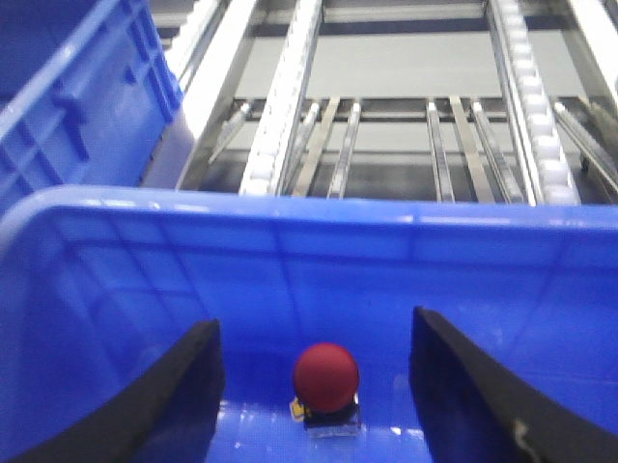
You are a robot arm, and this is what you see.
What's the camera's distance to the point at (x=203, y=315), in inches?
12.9 in

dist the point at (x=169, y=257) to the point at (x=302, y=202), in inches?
3.6 in

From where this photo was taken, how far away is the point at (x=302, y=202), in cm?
24.3 cm

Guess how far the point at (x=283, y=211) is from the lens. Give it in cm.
24.0 cm

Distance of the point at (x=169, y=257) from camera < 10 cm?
No

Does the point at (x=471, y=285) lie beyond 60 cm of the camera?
No

